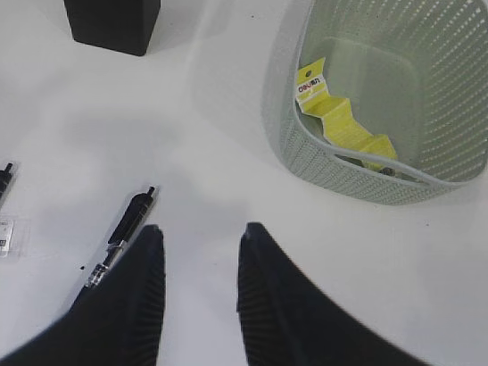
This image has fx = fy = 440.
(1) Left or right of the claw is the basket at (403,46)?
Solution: right
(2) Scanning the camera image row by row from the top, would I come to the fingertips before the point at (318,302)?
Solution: yes
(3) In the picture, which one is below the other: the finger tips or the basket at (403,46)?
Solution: the finger tips
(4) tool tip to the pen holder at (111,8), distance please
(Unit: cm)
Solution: around 31.2 cm
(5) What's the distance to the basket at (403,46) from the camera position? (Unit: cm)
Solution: around 45.6 cm
